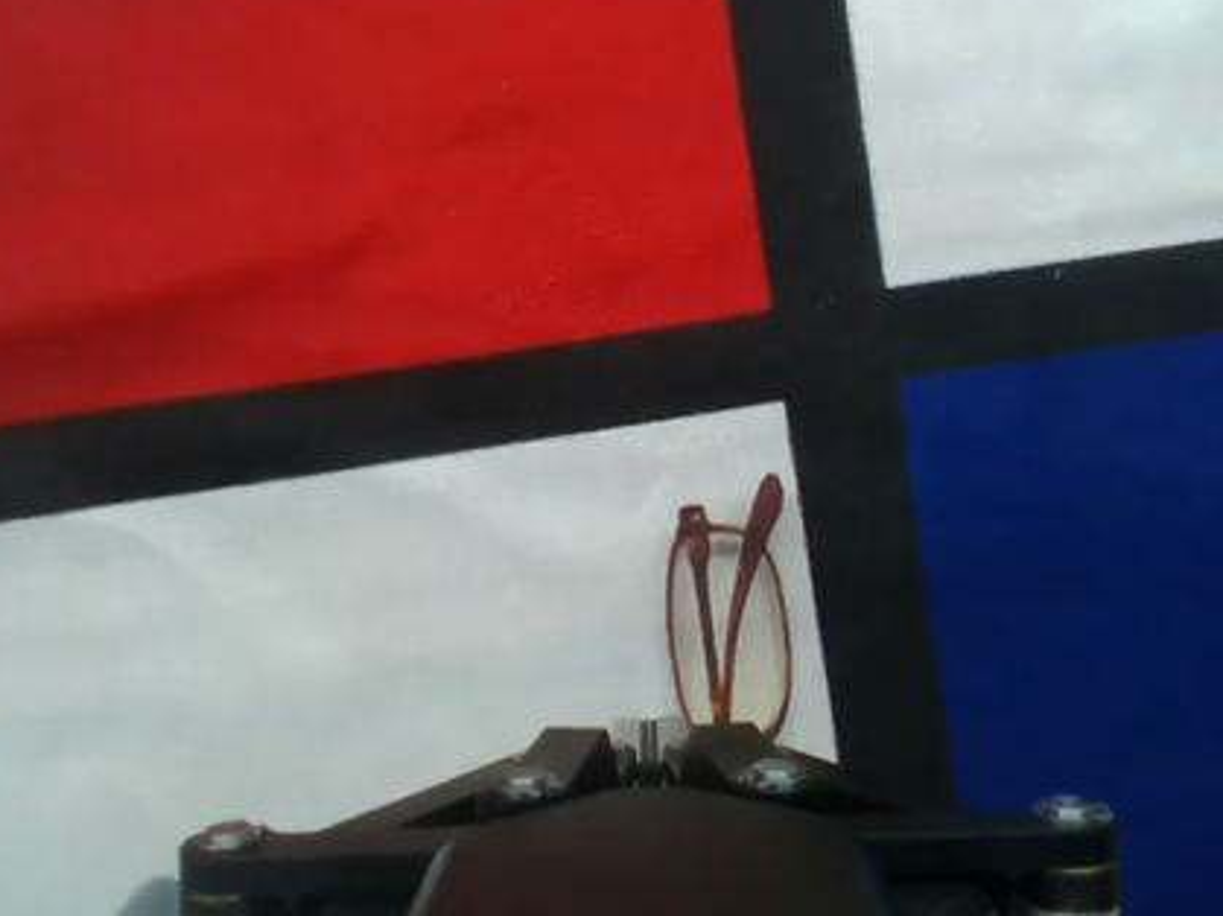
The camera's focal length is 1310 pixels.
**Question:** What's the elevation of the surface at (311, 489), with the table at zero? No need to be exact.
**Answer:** Measured up from the table, the surface at (311, 489) is at 0 cm.

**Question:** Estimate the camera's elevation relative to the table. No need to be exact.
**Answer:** The camera is 29 cm above the table.

